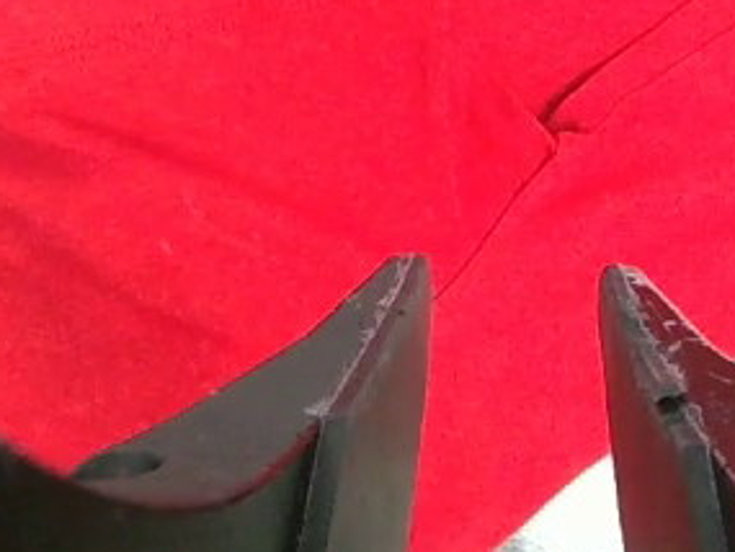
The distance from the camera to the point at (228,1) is 0.326 metres.
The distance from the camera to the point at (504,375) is 0.337 metres.
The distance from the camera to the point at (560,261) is 0.338 metres.
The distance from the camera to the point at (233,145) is 0.325 metres.
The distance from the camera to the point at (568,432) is 0.339 metres.
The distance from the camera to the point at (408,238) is 0.332 metres.
